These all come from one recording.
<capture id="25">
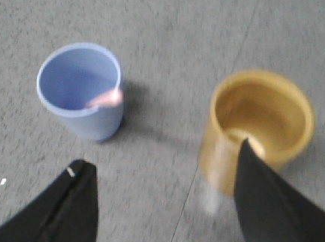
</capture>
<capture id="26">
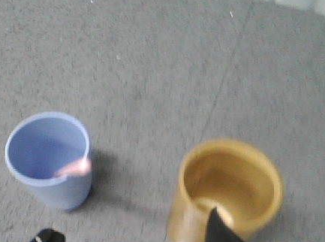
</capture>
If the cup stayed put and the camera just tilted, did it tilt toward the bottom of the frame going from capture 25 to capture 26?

no

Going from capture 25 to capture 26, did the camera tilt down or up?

up

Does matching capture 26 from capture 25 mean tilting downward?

no

